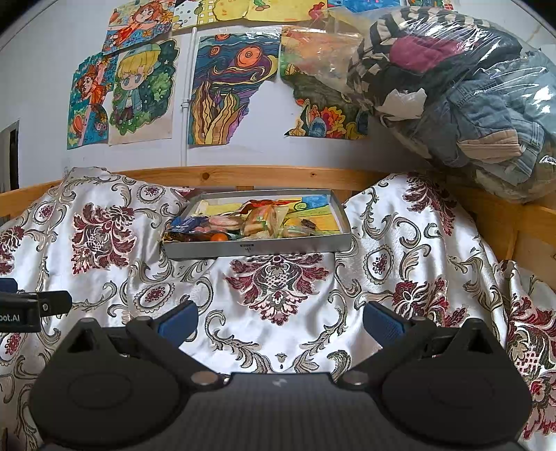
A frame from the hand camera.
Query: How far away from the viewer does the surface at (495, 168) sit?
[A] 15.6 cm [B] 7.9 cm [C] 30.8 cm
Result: [C] 30.8 cm
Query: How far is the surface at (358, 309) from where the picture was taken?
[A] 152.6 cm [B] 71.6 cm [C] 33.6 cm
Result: [C] 33.6 cm
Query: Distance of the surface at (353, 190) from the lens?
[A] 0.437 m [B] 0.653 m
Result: [B] 0.653 m
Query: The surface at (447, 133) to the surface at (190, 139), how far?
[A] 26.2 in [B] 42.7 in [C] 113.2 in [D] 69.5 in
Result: [A] 26.2 in
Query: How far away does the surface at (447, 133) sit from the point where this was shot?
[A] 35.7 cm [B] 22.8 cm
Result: [A] 35.7 cm
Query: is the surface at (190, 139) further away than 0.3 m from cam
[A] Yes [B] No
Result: [A] Yes
